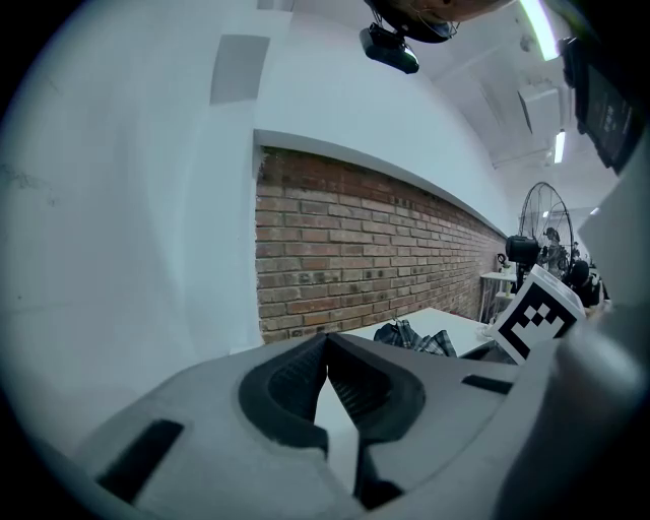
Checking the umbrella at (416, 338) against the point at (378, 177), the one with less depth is the umbrella at (416, 338).
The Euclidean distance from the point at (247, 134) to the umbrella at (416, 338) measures 61.3 centimetres.
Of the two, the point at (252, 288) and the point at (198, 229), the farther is the point at (252, 288).
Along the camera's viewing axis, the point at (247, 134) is 33.5 centimetres out.
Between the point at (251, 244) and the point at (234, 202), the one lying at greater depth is the point at (251, 244).
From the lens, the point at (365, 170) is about 72.9 centimetres away.
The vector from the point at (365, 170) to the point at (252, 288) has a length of 78.0 centimetres.
